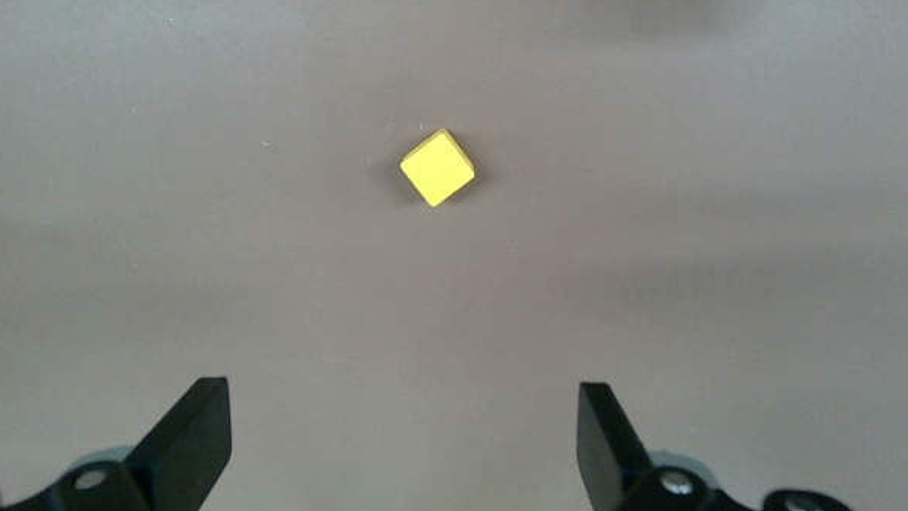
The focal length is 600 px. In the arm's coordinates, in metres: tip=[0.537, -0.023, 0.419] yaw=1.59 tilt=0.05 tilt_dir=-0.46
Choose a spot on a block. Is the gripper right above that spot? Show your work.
Block: at (436, 166)
Where the gripper would land: (442, 180)
Gap right in the picture ≈ -0.005 m
Gap up in the picture ≈ 0.013 m
Picture right, in the arm's axes = (cos(yaw), sin(yaw)) = (cos(1.59), sin(1.59)) = (-0.019, 1.000)
Picture up, in the arm's axes = (-sin(yaw), cos(yaw)) = (-1.000, -0.019)
Move = gap right × picture right + gap up × picture up = -0.005 × (-0.019, 1.000) + 0.013 × (-1.000, -0.019) = (-0.013, -0.005) m
New position = tip + move = (0.537, -0.023) + (-0.013, -0.005) = (0.524, -0.028) m
Distance to move = √((-0.013)² + (-0.005)²) = 0.014 m
Lined up (within 0.02 m)? 0.014 < 0.02, so yes
